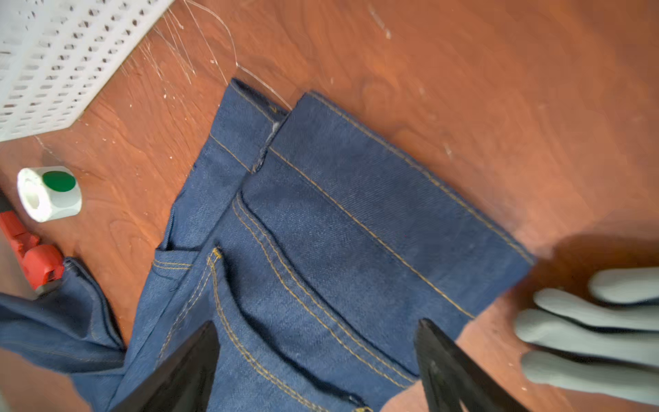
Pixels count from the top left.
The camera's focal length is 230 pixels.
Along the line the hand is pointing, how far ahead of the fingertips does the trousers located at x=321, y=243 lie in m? around 0.041 metres
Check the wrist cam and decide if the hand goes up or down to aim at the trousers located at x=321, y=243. up
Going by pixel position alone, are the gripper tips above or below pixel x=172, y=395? above
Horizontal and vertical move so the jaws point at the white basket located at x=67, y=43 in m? 0.181 metres left, then 0.108 metres up
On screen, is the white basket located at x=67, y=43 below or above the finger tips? above
